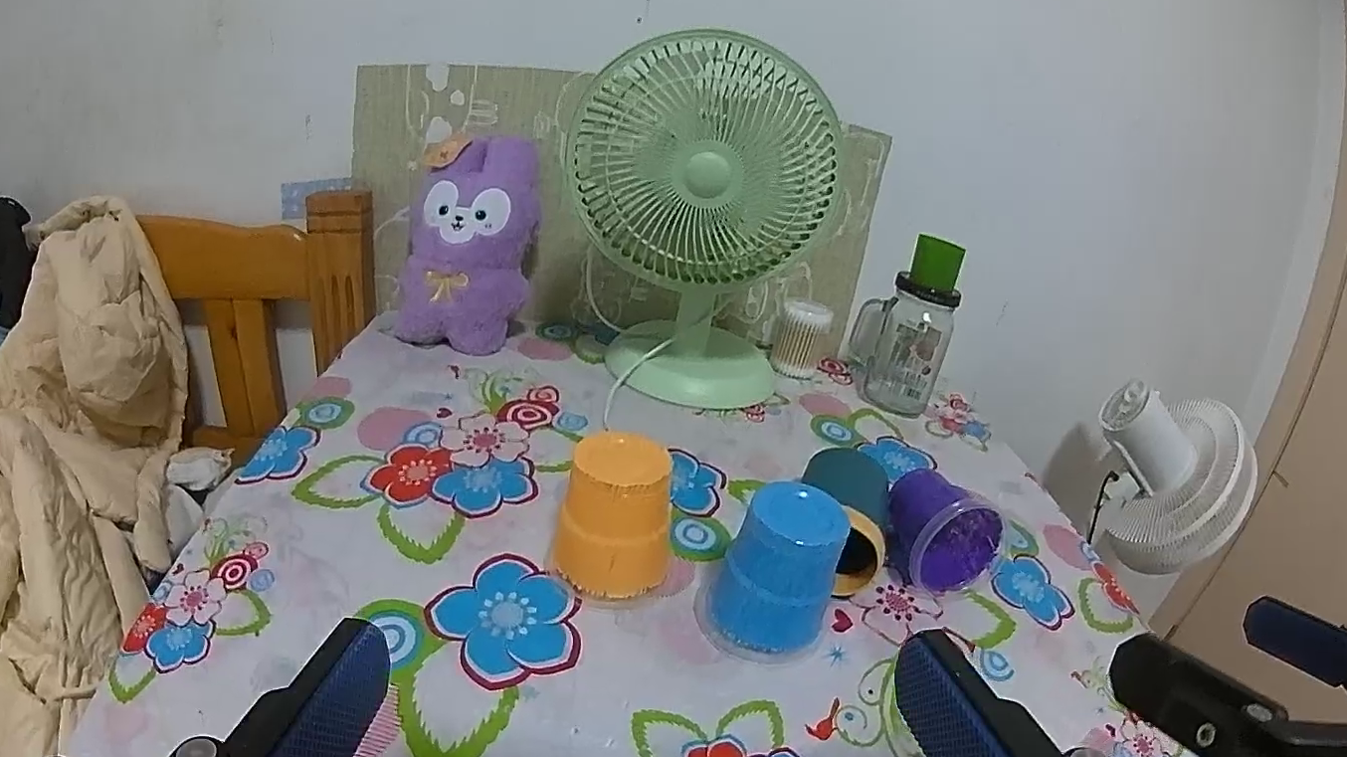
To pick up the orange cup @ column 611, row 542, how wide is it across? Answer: 5.8 cm
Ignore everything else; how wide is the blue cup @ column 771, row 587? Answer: 5.7 cm
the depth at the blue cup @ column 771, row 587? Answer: 29.0 cm
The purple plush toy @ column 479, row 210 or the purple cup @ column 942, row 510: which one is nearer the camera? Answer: the purple cup
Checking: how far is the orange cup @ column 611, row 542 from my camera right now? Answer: 31.4 cm
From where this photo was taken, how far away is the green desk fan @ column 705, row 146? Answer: 39.9 cm
